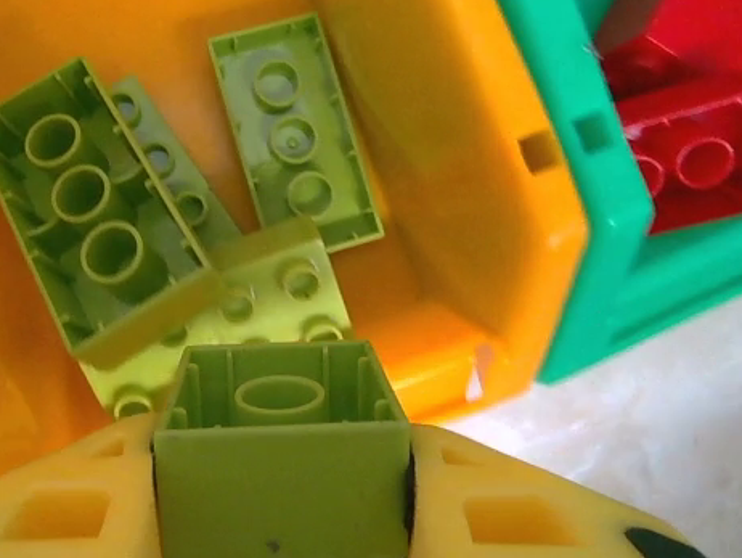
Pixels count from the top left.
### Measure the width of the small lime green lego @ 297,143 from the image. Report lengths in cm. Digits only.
3.1

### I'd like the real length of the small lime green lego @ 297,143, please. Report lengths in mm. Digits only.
63

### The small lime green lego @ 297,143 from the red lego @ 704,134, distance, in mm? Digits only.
102

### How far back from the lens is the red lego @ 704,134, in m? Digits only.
0.154

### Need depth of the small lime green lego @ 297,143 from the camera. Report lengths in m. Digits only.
0.175

